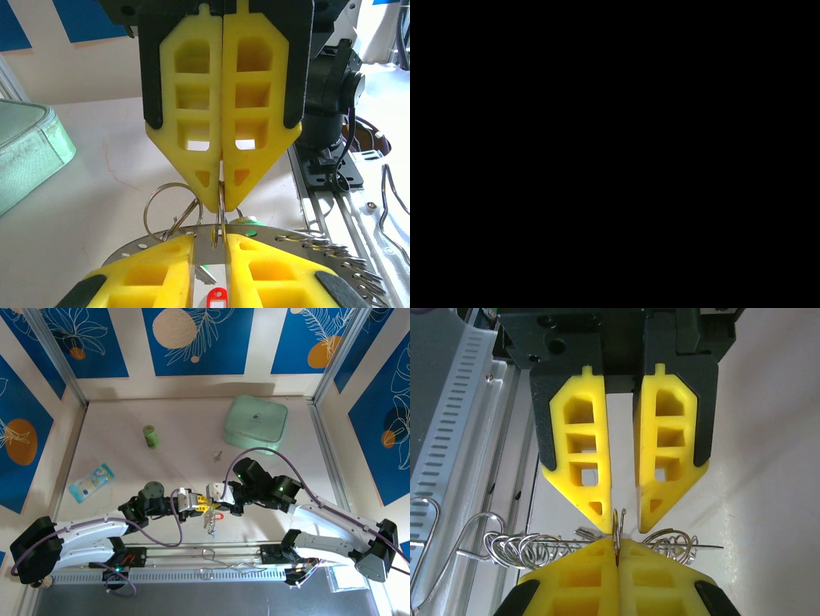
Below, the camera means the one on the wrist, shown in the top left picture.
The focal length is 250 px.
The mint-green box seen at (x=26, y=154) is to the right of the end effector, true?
nope
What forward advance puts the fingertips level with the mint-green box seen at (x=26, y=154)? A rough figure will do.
Ignoring sideways offset, the mint-green box seen at (x=26, y=154) is ahead of the fingertips along the approach axis by 265 mm.
